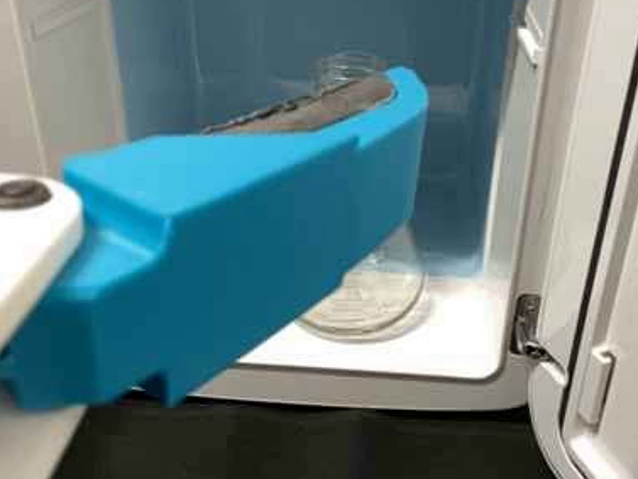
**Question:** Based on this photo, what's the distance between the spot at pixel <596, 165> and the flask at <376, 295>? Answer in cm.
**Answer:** ~17.7 centimeters.

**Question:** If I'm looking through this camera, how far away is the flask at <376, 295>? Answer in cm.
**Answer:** ~41.9 centimeters.

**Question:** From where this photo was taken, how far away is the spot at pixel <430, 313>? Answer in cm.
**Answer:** ~40.4 centimeters.

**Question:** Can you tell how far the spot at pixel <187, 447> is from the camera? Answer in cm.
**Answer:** ~36.7 centimeters.

